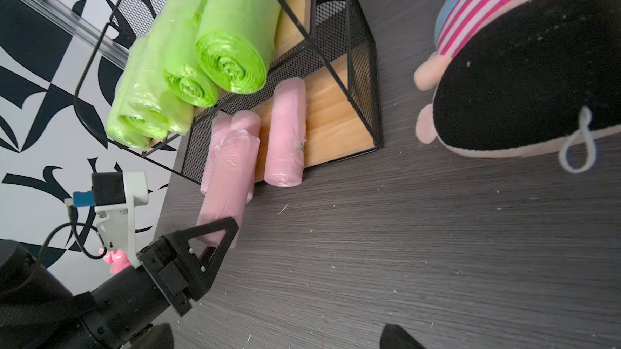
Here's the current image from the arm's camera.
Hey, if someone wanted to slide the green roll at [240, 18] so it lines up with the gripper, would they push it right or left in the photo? right
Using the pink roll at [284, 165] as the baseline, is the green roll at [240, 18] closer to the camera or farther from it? closer
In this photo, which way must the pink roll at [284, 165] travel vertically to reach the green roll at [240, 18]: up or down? up
